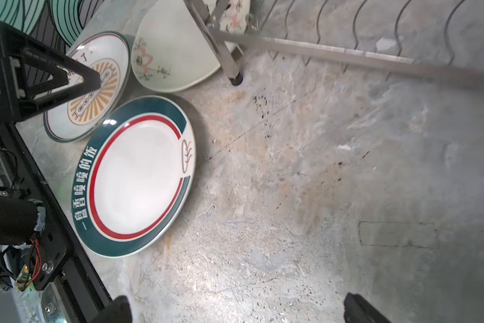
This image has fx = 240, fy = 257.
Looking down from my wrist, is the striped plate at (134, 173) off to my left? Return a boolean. True
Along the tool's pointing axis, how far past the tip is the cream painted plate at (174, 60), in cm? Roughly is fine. About 33 cm, forward only.
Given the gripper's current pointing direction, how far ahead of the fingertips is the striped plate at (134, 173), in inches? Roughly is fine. Approx. 9 in.
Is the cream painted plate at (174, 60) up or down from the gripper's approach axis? It's up in the gripper's frame.
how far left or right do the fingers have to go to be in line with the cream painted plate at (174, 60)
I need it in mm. Maybe 89 mm left.
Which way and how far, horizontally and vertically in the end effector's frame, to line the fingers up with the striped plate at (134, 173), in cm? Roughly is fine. Go 14 cm left and 6 cm down.
